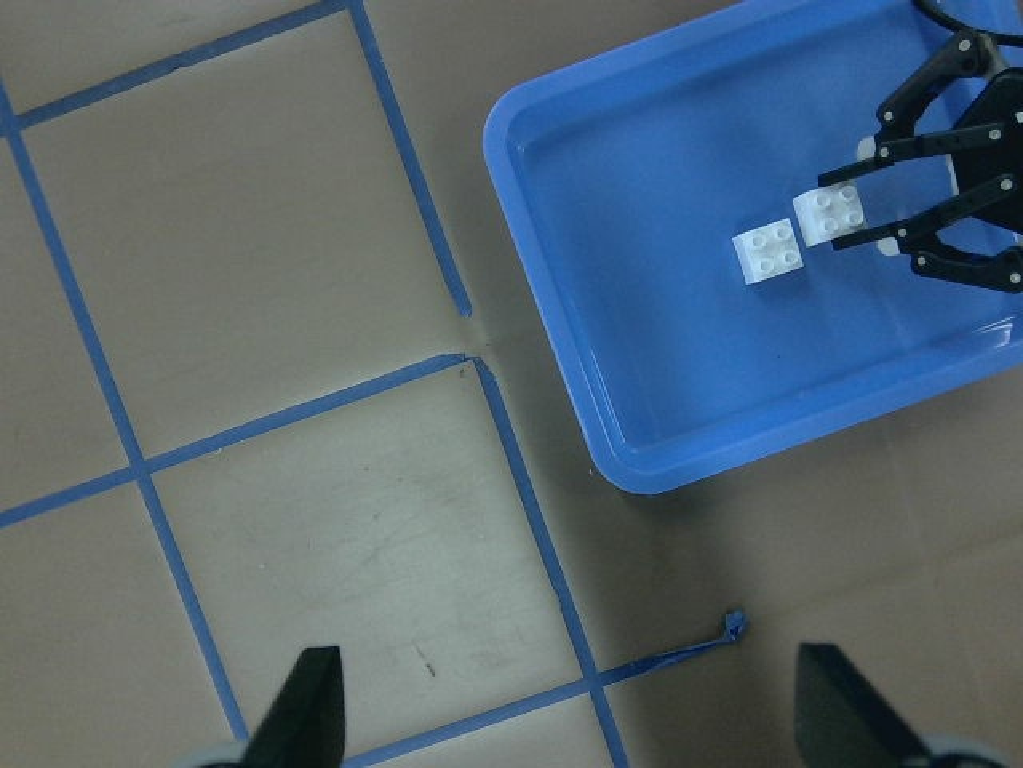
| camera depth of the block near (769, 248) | 46.6 centimeters |
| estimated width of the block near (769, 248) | 3.6 centimeters |
